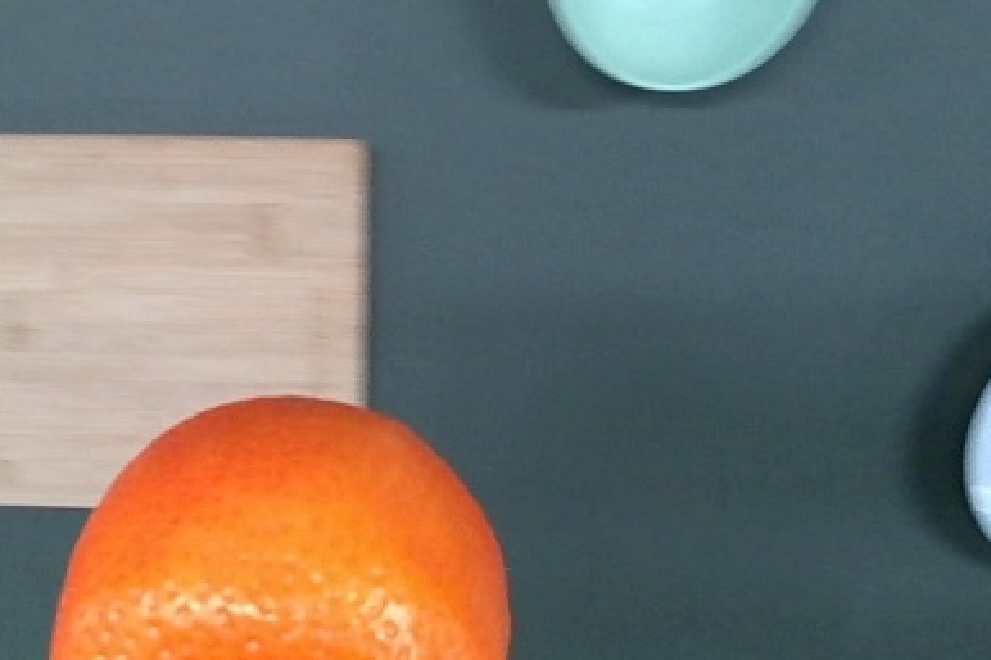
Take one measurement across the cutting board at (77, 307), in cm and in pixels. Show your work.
Real size ≈ 24.0 cm
Edges: (75, 507), (79, 137)
Size in the image = √((79 - 75)² + (507 - 137)²) = 370 px
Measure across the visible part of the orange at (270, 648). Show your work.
Real size ≈ 6.2 cm
Edges: (52, 648), (507, 648)
Size in the image = 507 - 52 = 455 px
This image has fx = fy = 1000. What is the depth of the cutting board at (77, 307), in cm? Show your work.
Depth = focal length × real size / size in the image = 1000 × 24.0 / 370 = 64.9 cm
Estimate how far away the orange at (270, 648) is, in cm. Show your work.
Depth = focal length × real size / size in the image = 1000 × 6.2 / 455 = 13.6 cm
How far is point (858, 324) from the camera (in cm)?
60.8
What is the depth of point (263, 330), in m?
0.61
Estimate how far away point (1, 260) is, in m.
0.60
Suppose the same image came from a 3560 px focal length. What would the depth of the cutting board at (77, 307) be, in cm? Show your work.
Depth = focal length × real size / size in the image = 3560 × 24.0 / 370 = 230.9 cm
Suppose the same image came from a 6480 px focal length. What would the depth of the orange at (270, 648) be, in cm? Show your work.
Depth = focal length × real size / size in the image = 6480 × 6.2 / 455 = 88.3 cm
